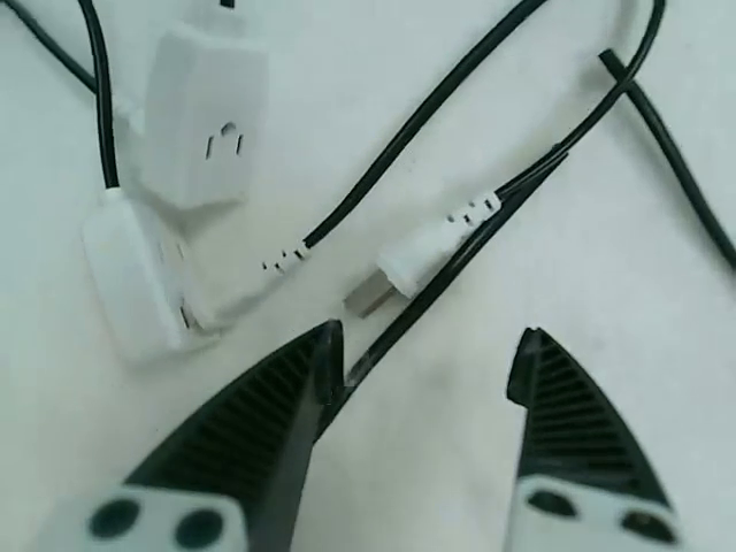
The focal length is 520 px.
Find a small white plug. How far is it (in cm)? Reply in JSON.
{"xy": [409, 261], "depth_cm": 16.1}
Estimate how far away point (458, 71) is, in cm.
15.9
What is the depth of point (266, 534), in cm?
8.0
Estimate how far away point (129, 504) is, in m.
0.073
